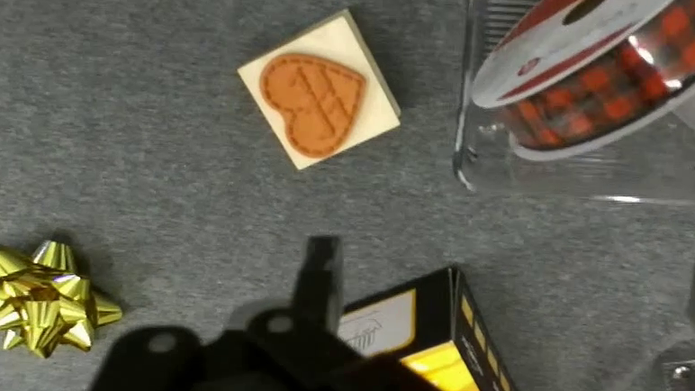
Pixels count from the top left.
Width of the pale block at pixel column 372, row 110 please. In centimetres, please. 5.3 centimetres.
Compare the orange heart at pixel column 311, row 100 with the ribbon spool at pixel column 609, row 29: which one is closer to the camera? The ribbon spool.
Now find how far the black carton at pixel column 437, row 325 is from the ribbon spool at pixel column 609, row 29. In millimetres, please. 152 millimetres.
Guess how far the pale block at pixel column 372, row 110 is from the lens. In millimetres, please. 279 millimetres.
